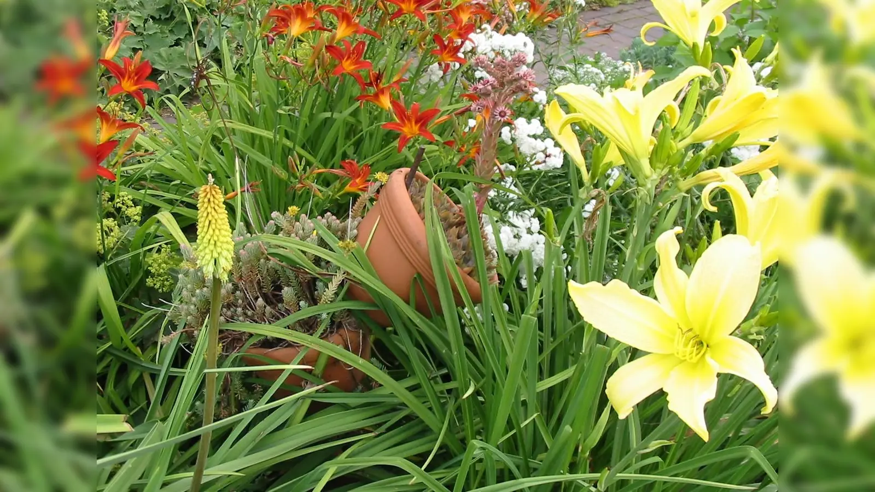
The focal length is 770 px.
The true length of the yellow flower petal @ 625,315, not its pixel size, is 8.4 centimetres.
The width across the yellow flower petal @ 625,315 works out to 3.6 centimetres.
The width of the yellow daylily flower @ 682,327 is 14.2 centimetres.
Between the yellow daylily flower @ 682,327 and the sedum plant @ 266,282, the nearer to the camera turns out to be the yellow daylily flower.
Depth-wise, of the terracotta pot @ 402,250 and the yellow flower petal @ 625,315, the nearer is the yellow flower petal.
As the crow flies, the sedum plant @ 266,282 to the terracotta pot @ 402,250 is 18.5 centimetres.
